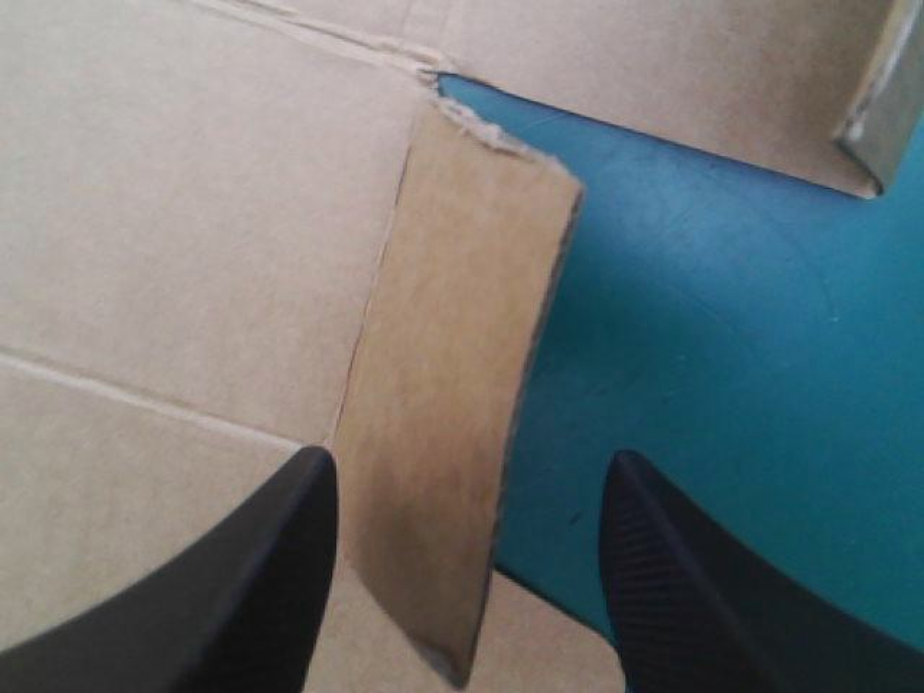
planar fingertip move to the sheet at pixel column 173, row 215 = left by 7.4 cm and up by 3.2 cm
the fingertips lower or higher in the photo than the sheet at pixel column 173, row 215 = lower
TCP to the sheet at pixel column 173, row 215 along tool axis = 7.4 cm
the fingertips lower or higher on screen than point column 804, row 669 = higher
